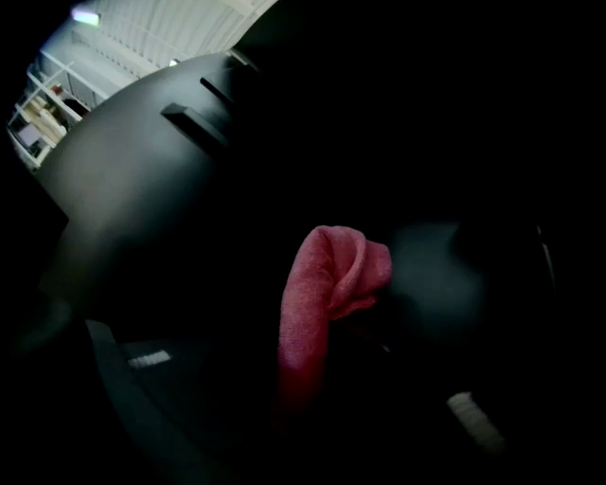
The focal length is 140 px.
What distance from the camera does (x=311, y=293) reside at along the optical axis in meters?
0.073

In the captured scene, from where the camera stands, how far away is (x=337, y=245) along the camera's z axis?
0.290 ft

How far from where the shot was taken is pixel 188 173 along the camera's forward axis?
0.081 metres

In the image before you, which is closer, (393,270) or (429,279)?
(429,279)

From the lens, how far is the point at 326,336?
0.069 metres

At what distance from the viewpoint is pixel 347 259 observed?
8.8cm

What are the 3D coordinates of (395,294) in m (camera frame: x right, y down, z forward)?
(0.101, 0.056, 0.138)

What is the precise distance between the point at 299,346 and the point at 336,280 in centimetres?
4.2

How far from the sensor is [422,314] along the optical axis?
4.36 inches

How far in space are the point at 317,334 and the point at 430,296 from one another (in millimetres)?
132

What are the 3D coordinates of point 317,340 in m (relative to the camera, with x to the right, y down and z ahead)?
(0.007, 0.049, 0.064)

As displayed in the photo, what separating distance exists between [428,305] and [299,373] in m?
0.139

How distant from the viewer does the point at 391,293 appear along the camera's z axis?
0.141 meters

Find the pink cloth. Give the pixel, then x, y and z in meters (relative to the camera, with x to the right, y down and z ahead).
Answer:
[327, 285], at (0.013, 0.024, 0.078)

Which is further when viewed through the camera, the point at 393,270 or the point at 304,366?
the point at 393,270

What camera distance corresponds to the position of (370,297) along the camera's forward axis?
9.7 cm

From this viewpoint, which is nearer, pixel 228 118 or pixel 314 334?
pixel 314 334

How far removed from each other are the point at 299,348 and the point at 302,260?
0.047 meters
